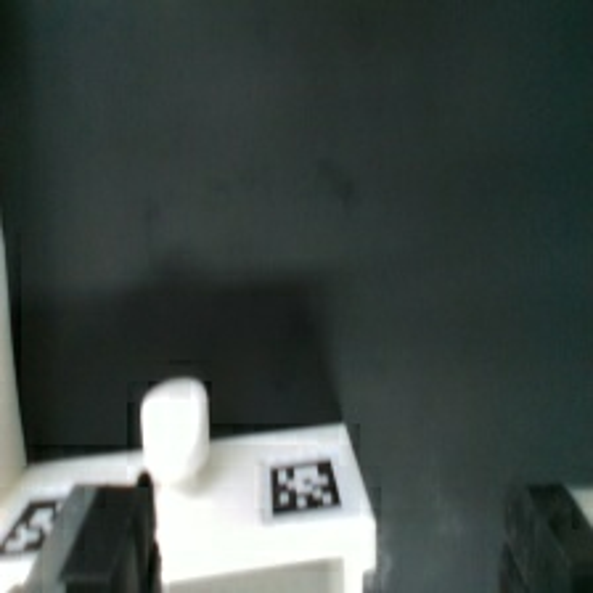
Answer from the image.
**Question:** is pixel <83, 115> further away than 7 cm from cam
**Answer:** yes

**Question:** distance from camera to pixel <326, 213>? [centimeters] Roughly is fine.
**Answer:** 15

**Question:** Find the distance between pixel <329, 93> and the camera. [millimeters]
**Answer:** 142

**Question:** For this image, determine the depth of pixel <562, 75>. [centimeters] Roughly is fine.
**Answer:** 15

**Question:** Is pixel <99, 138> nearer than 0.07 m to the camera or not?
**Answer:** no

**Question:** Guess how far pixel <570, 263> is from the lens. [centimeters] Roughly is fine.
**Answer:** 16

